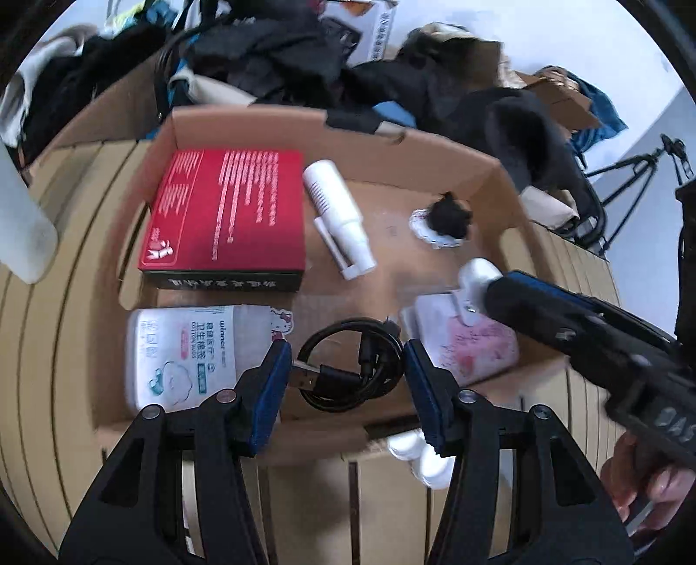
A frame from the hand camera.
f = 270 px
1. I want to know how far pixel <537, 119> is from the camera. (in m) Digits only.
0.230
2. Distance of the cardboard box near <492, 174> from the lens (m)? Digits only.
0.241
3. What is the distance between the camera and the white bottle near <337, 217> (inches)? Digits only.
7.5
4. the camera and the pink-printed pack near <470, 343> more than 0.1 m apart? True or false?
true
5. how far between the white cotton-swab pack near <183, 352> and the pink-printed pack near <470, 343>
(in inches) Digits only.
7.4
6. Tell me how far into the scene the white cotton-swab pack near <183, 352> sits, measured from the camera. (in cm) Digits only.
10.7
